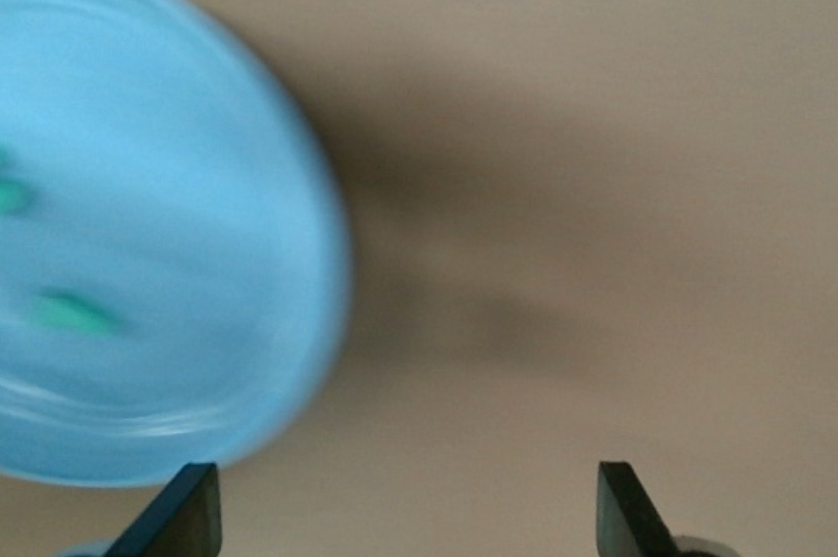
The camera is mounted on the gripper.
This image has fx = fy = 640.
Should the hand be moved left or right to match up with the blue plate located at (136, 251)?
Left
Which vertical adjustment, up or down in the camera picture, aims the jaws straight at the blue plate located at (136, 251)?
Up
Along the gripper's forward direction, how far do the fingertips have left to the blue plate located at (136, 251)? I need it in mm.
76 millimeters
